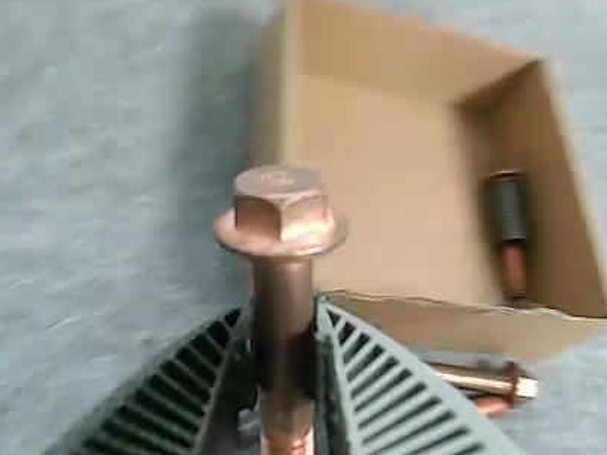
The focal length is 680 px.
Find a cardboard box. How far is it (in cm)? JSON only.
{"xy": [404, 107], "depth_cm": 38.0}
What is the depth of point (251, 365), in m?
0.12
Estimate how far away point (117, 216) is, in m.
0.29
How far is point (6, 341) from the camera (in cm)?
25.1
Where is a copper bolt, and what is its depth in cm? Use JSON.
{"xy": [281, 222], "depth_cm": 10.1}
